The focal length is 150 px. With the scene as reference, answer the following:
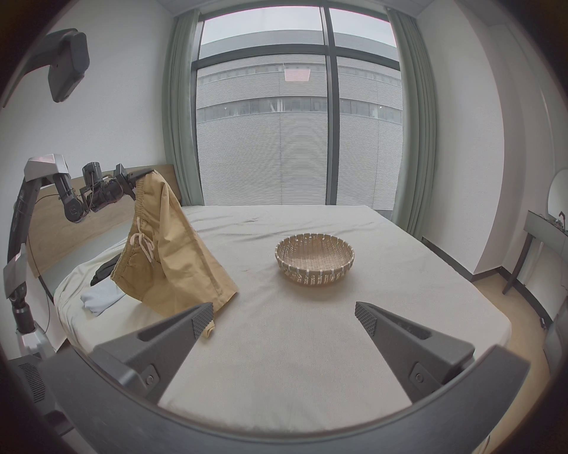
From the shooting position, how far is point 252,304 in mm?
405

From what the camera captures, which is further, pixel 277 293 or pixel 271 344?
pixel 277 293

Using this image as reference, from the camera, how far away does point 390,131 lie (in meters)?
1.147

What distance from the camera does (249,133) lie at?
1.354 m

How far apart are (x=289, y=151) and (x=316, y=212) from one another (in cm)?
69.2

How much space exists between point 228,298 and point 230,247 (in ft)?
1.150

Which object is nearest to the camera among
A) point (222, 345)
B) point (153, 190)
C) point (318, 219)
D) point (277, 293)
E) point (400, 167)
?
point (222, 345)

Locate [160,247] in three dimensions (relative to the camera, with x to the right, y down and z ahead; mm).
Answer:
(-302, 48, 312)

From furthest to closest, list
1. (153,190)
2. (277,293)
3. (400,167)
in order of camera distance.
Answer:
(400,167)
(277,293)
(153,190)

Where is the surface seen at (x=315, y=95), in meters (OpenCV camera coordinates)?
(0.311, -1.278, 1.184)

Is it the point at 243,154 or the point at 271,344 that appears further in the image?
the point at 243,154

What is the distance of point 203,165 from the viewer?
1478mm

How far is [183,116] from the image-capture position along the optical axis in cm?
111.9

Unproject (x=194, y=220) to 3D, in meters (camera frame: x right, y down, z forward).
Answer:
(-0.677, -0.056, 1.066)

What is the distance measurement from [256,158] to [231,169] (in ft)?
0.938

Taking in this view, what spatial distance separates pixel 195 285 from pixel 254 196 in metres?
1.324

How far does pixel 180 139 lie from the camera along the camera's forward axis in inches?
47.72

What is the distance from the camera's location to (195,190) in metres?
1.458

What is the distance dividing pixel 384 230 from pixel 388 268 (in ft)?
1.388

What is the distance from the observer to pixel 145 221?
0.338m

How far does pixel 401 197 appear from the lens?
1257mm

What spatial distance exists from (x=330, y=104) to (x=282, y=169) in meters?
0.780

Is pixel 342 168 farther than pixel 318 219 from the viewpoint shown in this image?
Yes
